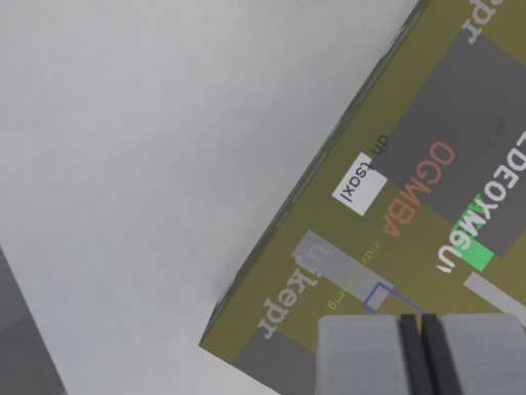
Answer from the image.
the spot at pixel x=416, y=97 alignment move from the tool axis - Right: 24 mm and up: 3 mm.
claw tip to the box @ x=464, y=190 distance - 175 mm.
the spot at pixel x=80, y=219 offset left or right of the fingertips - Left: 157 mm.
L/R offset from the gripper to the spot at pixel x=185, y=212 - Left: 99 mm.
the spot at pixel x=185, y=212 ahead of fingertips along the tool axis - 211 mm.
